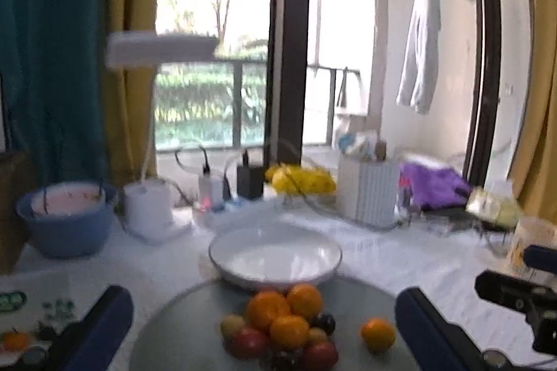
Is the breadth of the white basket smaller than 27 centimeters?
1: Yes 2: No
1
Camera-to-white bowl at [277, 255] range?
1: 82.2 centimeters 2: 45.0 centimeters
2
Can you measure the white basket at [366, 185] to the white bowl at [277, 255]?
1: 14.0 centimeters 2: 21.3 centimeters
2
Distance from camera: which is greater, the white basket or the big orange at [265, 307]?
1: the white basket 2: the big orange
1
